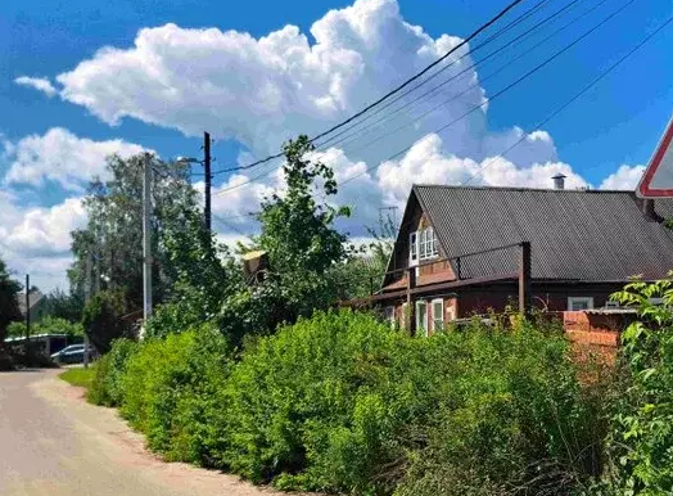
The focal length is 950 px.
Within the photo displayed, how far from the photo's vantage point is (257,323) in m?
16.6

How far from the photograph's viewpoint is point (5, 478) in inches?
515

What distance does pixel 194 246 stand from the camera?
1848cm

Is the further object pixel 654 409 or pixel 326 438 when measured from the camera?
pixel 326 438

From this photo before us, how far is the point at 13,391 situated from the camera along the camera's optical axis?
127ft

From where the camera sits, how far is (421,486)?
8.48 meters

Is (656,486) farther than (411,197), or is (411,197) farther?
(411,197)

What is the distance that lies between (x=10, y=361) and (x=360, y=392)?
6288cm

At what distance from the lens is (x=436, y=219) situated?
3755 cm

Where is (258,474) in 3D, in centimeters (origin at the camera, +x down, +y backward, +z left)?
(286, -1179, 97)

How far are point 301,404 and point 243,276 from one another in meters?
7.17

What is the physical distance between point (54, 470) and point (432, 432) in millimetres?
7438

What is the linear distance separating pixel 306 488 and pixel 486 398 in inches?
136

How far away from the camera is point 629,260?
127 feet

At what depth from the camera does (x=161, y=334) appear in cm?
2364

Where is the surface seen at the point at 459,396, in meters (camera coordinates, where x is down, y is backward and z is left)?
(1.32, -8.50, -1.08)

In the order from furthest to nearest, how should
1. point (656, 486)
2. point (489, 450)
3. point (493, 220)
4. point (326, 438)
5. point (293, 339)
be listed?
point (493, 220), point (293, 339), point (326, 438), point (489, 450), point (656, 486)

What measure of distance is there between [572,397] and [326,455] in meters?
3.01

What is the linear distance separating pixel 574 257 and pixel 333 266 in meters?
22.5

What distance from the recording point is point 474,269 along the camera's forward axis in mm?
36389

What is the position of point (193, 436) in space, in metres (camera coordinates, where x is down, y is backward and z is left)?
(2.85, -14.10, 2.16)

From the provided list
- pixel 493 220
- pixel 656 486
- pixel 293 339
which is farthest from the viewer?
pixel 493 220

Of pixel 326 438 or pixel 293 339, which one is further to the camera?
pixel 293 339
